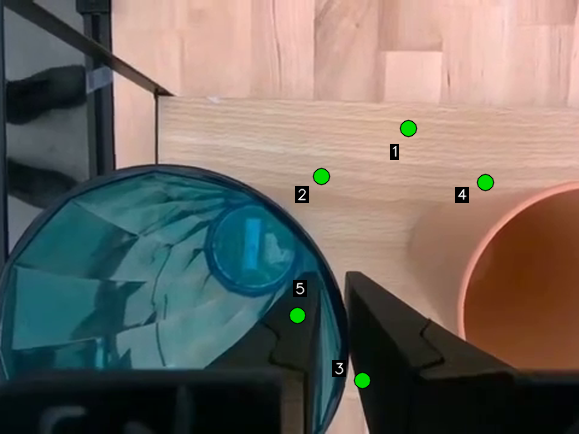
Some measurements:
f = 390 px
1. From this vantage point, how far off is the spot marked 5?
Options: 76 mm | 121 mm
76 mm
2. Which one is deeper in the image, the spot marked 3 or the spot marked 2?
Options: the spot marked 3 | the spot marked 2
the spot marked 2
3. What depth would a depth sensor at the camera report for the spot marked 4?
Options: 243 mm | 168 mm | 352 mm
243 mm
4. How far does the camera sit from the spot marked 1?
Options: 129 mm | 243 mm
243 mm
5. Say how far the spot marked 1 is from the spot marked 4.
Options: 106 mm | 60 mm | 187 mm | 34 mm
60 mm
